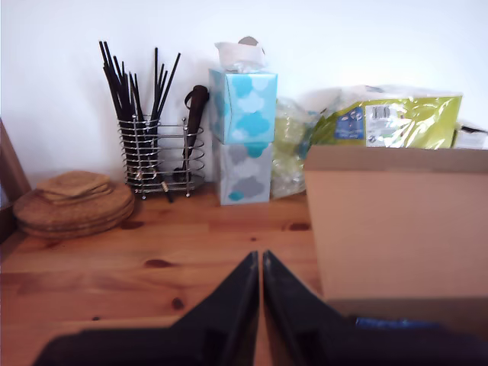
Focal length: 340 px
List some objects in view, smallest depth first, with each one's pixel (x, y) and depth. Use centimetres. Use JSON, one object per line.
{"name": "cardboard box", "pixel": [399, 232], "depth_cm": 31.4}
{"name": "round cork trivet", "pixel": [32, 209], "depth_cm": 54.4}
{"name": "round cork trivet", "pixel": [100, 228], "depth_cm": 55.2}
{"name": "blue tissue box", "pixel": [242, 107], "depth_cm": 59.9}
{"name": "black stick", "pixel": [113, 91], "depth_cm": 60.0}
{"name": "round cork trivet", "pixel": [72, 183], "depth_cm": 60.4}
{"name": "round cork trivet", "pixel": [130, 207], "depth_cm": 61.2}
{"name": "green plastic package", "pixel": [386, 116], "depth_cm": 62.1}
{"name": "black stick", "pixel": [158, 91], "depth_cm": 64.3}
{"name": "cardboard box", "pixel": [242, 175], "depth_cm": 64.9}
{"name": "dark brown handle utensil", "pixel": [196, 101], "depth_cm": 65.9}
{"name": "metal wire basket", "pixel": [157, 157], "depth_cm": 67.8}
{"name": "clear plastic bag", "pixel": [294, 125], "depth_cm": 67.8}

